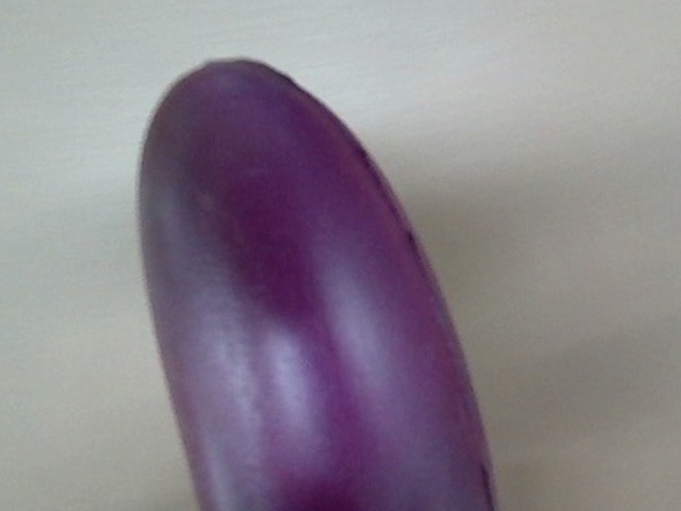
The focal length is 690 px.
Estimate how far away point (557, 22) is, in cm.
18.8
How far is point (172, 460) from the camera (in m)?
0.204
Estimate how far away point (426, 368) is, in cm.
9.8
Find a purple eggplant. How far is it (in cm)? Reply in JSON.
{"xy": [328, 417], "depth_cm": 9.1}
